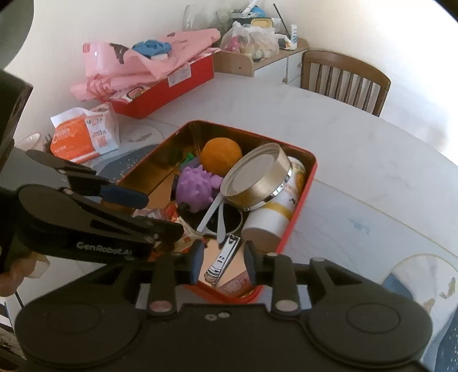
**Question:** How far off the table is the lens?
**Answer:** Approximately 21.2 centimetres.

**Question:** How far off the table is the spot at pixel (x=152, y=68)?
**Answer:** Approximately 12.8 centimetres.

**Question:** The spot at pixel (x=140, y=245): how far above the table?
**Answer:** Approximately 10.8 centimetres.

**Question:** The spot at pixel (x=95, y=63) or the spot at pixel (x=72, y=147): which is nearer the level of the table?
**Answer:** The spot at pixel (x=72, y=147).

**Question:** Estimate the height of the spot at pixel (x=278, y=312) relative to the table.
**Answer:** Approximately 14.9 centimetres.

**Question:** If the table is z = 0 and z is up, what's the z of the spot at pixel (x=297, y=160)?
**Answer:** Approximately 5.2 centimetres.

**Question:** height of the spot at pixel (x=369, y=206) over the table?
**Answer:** Approximately 0.0 centimetres.

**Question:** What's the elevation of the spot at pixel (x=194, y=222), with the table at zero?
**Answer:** Approximately 1.9 centimetres.

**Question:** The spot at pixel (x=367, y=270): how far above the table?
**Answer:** Approximately 0.0 centimetres.

